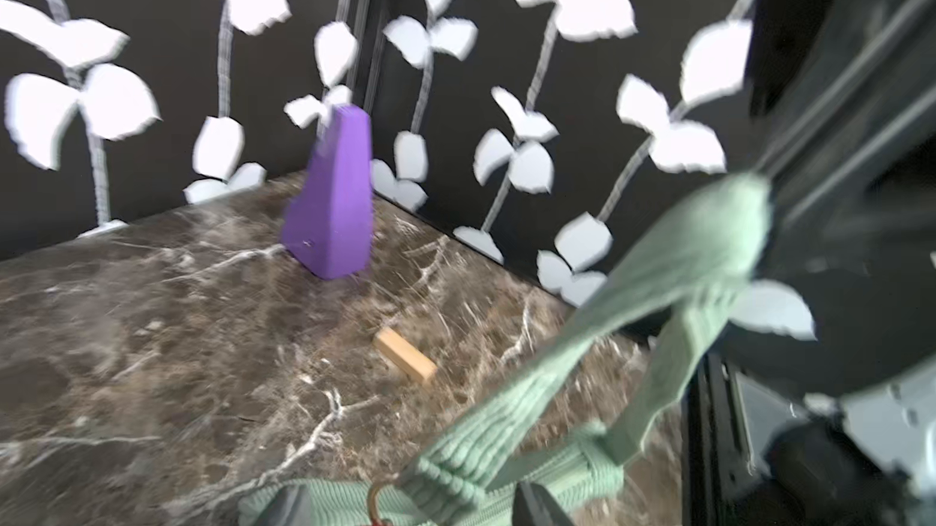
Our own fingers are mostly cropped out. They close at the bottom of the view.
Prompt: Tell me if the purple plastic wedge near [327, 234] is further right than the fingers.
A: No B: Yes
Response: A

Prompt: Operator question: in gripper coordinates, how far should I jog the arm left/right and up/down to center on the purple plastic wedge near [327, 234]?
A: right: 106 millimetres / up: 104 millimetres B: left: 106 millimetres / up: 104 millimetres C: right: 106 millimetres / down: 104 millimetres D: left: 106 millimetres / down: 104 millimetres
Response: D

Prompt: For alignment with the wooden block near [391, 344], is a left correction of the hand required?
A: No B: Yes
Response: B

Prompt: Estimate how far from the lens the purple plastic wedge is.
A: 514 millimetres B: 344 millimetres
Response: A

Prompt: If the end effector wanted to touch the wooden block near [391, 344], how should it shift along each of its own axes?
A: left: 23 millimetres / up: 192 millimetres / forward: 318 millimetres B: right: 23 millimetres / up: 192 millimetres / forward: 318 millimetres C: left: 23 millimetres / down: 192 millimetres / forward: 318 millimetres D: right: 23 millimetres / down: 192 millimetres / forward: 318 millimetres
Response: C

